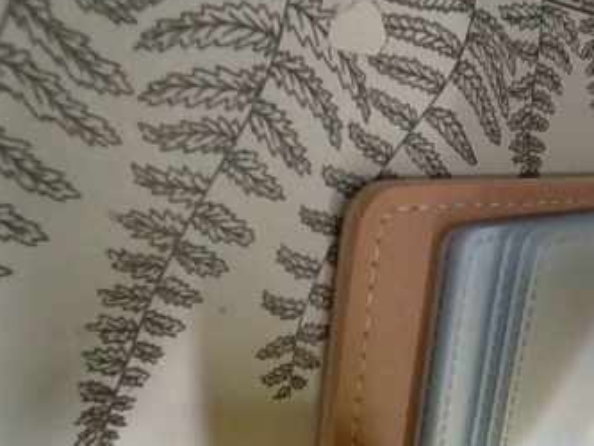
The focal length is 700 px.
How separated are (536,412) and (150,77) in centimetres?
7.3

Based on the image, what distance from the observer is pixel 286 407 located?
0.08 metres

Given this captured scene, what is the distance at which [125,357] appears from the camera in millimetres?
70

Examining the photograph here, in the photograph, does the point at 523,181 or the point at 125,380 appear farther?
the point at 523,181

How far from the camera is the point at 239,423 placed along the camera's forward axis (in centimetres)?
8.0

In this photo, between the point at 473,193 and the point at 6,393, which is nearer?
the point at 6,393

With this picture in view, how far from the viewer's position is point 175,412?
7.5cm

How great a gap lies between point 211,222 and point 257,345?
0.053ft

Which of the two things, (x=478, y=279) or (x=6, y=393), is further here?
(x=478, y=279)

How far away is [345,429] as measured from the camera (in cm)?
8.6

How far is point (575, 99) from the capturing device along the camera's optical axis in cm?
9.8

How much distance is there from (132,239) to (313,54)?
26 millimetres

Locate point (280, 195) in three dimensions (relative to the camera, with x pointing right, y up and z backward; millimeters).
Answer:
(-2, 3, -75)

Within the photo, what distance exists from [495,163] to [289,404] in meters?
0.04

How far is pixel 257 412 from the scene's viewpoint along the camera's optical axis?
0.266 ft

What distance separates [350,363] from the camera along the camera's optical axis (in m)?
0.08

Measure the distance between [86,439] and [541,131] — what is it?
7.0 centimetres

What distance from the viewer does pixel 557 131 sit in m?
0.10

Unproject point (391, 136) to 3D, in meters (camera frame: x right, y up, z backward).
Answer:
(0.011, 0.010, -0.082)

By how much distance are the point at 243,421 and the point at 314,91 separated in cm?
3.8

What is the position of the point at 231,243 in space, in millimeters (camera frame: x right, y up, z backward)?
(-7, -2, -74)
